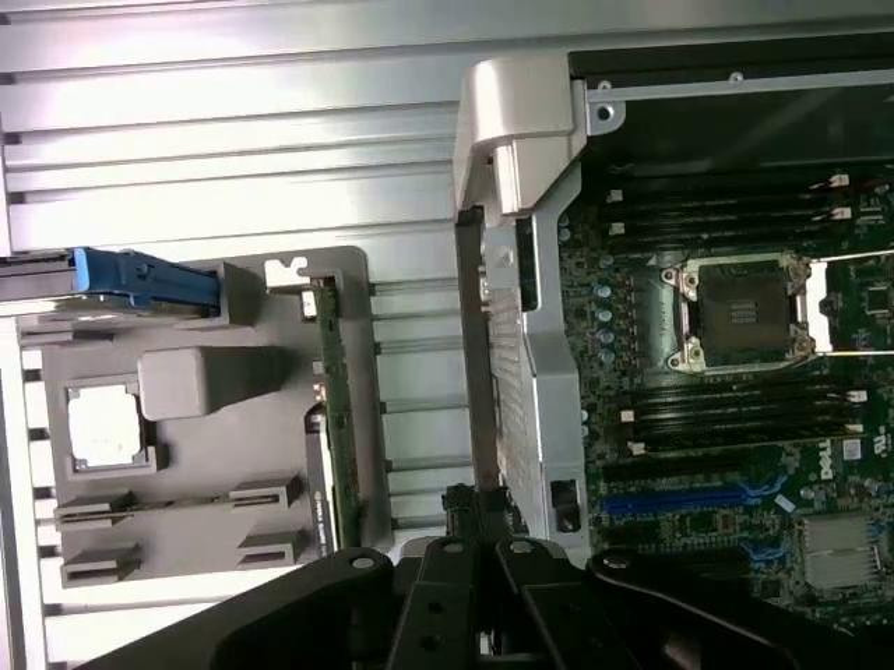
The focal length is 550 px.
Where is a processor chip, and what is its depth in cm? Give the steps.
Location: (743, 296)
Edges: (740, 264), (748, 361)
Apparent size = sqrt((748 - 740)^2 + (361 - 264)^2) = 97 px
Physical size ≈ 6.4 cm
Depth = focal length * physical size / apparent size = 550 * 6.4 / 97 = 36.3 cm
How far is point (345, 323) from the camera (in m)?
0.366
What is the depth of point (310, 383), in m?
0.367
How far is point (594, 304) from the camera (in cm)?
35.3
